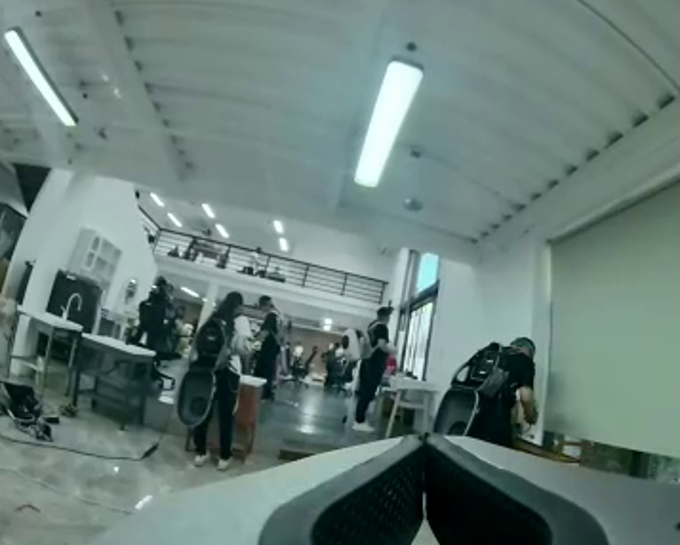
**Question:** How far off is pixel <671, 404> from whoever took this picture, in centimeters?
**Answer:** 86 cm.

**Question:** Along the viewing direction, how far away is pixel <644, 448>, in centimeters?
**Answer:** Somewhere near 93 cm.

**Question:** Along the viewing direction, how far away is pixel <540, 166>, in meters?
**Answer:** Around 1.95 m.

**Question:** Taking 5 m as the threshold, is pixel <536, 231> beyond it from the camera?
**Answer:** No.

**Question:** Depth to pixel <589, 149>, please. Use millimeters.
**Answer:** Roughly 1578 mm from the viewpoint.

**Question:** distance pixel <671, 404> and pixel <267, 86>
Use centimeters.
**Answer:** Best guess: 346 cm.

